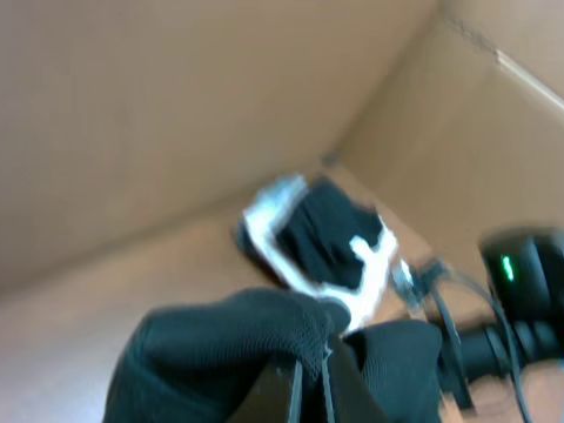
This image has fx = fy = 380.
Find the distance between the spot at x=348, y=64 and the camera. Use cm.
71.3
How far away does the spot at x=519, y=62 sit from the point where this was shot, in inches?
28.9
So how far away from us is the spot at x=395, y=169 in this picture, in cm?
100.3
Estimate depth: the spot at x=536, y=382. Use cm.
79.3
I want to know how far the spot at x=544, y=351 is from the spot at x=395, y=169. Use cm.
73.4
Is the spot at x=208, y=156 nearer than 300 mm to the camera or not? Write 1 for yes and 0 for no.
0
